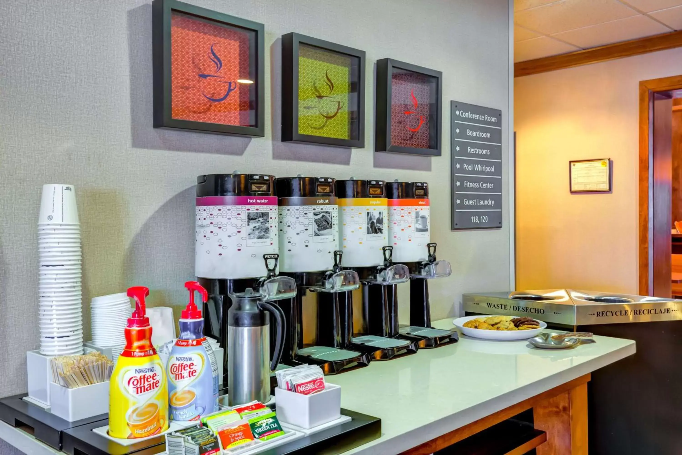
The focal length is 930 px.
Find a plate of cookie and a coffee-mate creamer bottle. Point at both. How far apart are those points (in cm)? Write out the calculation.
Plate of cookie: pixel (500, 327), depth ≈ 322.0 cm
Coffee-mate creamer bottle: pixel (138, 380), depth ≈ 196.8 cm
Difference in the image plane ≈ 97.9 cm
Depth difference = 322.0 - 196.8 = 125.2 cm
Straight-line distance = √(difference in the image plane² + depth difference²) = √(97.9² + 125.2²) = 158.9 cm
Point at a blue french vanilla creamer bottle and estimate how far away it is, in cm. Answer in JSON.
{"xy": [191, 366], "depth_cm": 207.5}
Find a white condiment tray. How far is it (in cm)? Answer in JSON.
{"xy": [133, 441], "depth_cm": 195.7}
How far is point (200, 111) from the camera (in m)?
2.62
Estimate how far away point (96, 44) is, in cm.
242.0
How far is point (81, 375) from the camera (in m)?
2.10
